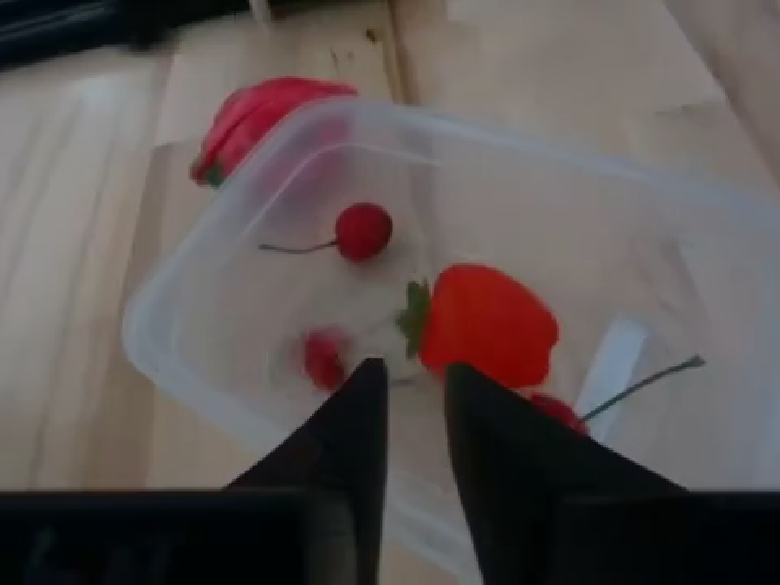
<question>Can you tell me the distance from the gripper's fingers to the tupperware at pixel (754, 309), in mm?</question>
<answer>140 millimetres</answer>
